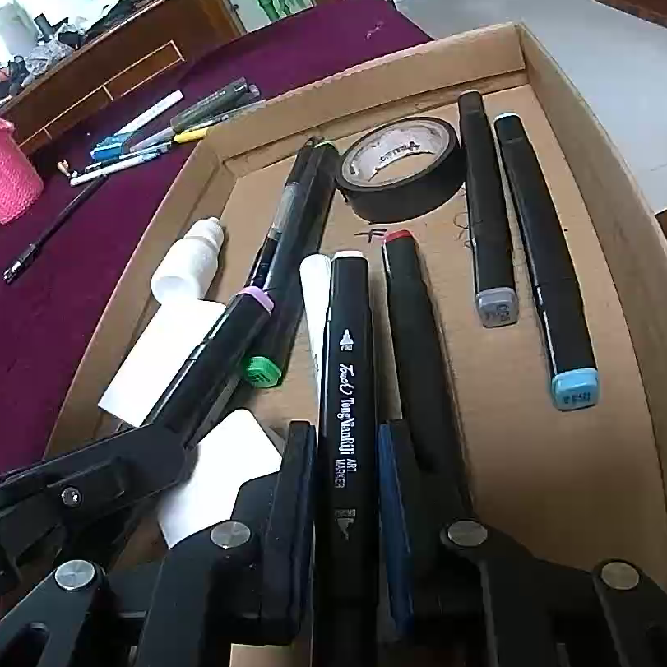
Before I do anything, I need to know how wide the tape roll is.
~5.5 cm
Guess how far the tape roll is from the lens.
~20.8 cm
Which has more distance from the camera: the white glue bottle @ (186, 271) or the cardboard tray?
the white glue bottle
